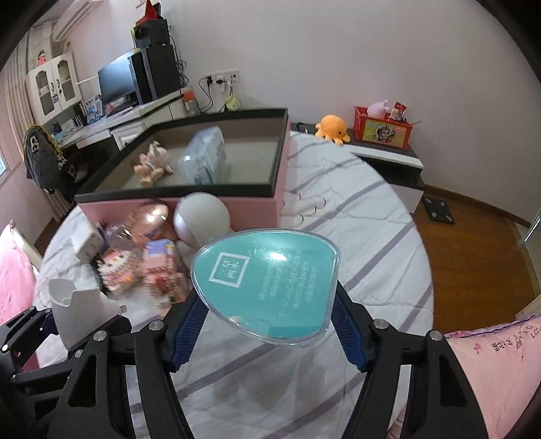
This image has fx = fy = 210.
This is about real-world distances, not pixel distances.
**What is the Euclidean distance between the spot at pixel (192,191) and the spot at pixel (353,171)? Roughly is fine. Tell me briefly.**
About 205 mm.

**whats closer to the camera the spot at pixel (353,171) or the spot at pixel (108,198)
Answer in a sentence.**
It looks like the spot at pixel (108,198) is nearer.

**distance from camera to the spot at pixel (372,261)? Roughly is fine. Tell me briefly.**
About 165 mm.

